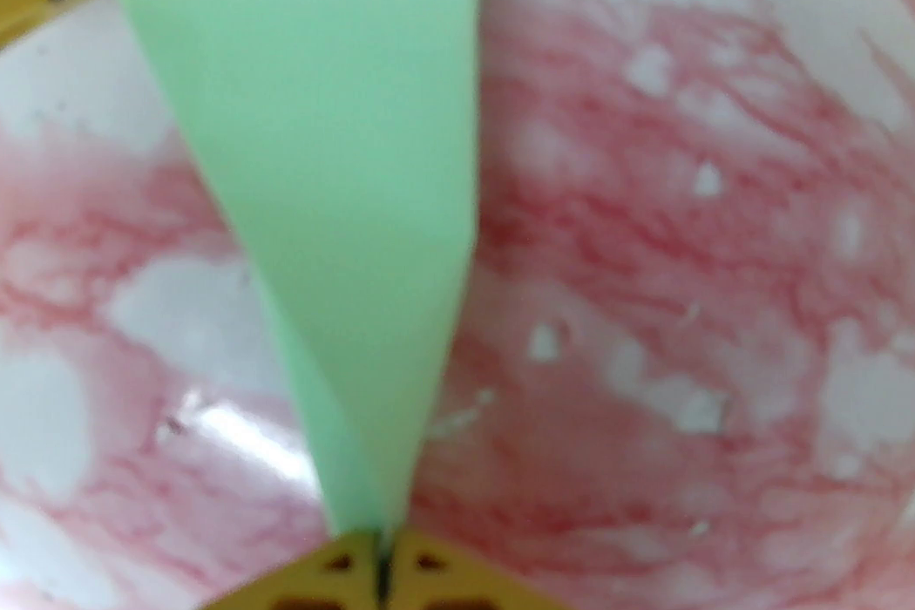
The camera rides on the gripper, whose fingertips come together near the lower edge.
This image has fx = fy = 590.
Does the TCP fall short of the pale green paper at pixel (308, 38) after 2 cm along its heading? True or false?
True.
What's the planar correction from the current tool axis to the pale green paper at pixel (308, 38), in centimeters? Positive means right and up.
[-1.6, 7.9]
